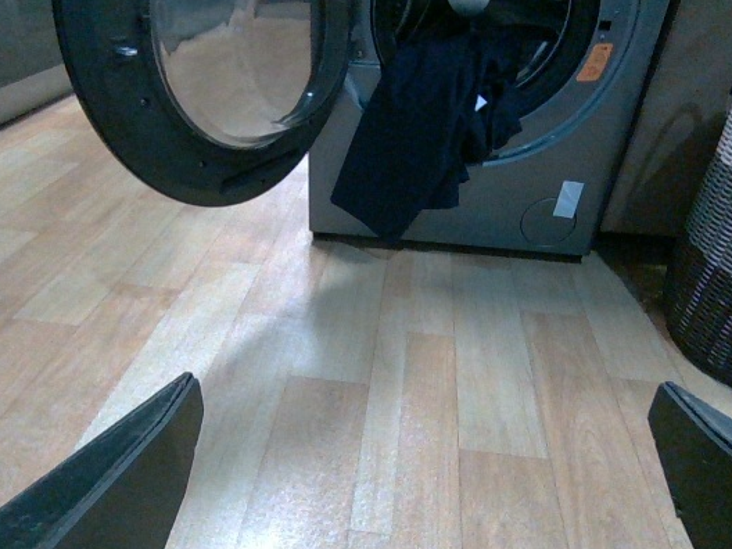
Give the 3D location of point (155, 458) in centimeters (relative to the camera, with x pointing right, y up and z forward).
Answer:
(-3.2, -2.8, 8.3)

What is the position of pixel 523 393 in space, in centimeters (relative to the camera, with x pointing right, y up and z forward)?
(24.7, -18.7, 86.1)

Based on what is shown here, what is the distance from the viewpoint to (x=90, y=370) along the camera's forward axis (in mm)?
847

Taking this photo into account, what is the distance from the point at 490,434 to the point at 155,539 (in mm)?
750

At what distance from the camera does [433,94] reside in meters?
0.94

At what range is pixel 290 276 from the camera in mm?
1108

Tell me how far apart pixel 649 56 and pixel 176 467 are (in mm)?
1088

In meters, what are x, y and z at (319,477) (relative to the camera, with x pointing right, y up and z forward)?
(-0.060, -0.261, 0.702)

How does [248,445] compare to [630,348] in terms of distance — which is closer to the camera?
[248,445]

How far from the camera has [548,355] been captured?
948 mm

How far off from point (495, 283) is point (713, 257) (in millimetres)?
390

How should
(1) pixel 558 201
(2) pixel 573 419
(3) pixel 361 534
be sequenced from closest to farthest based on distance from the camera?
(3) pixel 361 534
(2) pixel 573 419
(1) pixel 558 201

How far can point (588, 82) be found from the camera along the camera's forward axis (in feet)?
3.22

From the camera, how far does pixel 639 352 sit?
38.19 inches

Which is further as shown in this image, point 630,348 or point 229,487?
point 630,348

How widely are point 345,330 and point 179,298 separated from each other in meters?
0.32

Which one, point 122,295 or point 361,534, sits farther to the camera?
point 122,295

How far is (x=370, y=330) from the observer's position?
97.4 cm

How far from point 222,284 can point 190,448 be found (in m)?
1.00

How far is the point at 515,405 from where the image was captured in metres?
0.84

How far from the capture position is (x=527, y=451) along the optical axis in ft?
2.49

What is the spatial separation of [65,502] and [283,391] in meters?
0.79

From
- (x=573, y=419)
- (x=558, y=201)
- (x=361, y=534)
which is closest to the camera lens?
(x=361, y=534)
